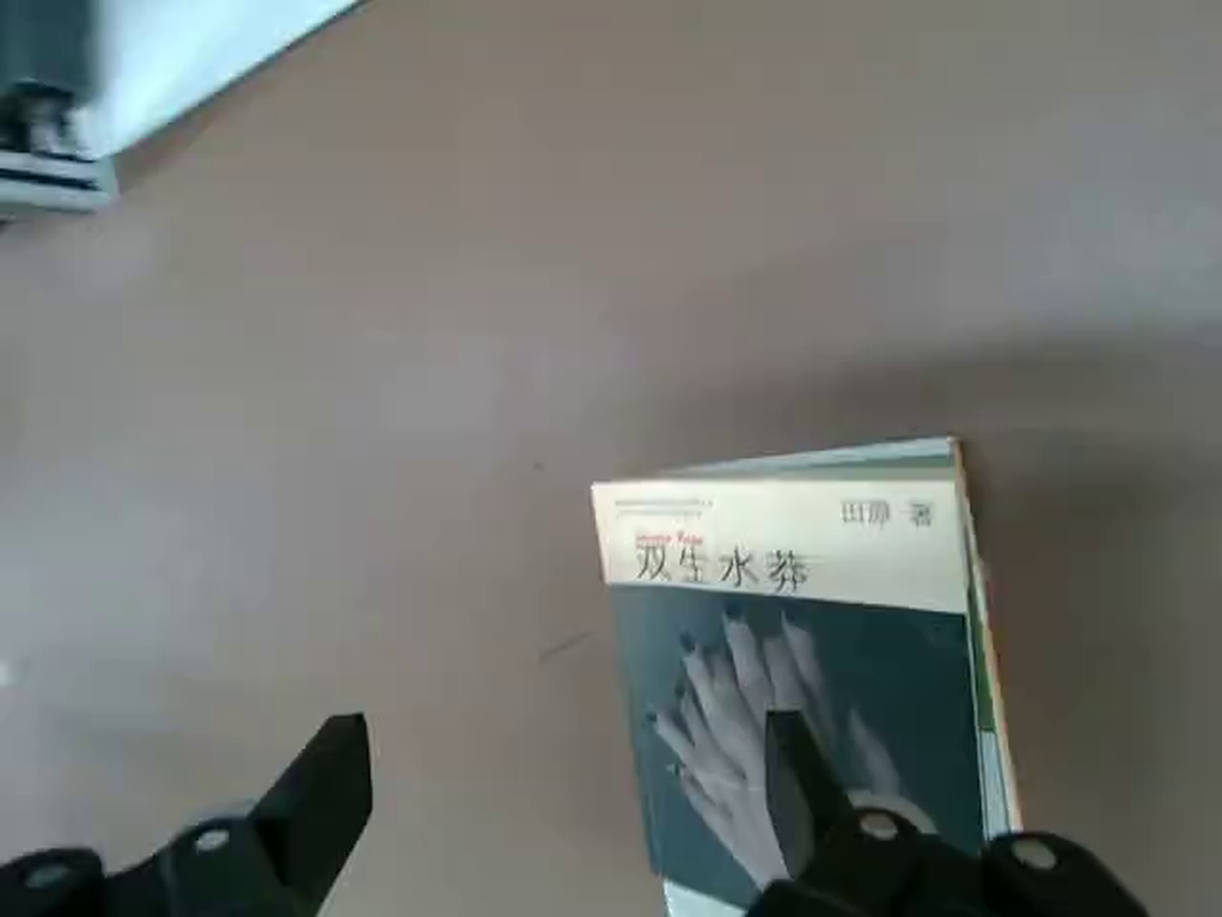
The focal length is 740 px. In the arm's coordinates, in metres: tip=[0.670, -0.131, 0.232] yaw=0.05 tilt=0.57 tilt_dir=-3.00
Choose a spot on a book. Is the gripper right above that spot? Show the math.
Book: pixel (812, 581)
Going straight down, the gripper lands at: (818, 539)
Offset right in the picture ≈ -0.002 m
Offset up in the picture ≈ -0.018 m
Picture right, in the arm's axes = (cos(yaw), sin(yaw)) = (cos(0.05), sin(0.05)) = (0.999, 0.050)
Picture up, in the arm's axes = (-sin(yaw), cos(yaw)) = (-0.050, 0.999)
Move = offset right × picture right + offset up × picture up = -0.002 × (0.999, 0.050) + (-0.018) × (-0.050, 0.999) = (-0.001, -0.018) m
Target = tip + move = (0.670, -0.131) + (-0.001, -0.018) = (0.669, -0.149) m
Length of the move = √((-0.001)² + (-0.018)²) = 0.018 m
Lined up (within 0.02 m)? 0.018 < 0.02, so yes
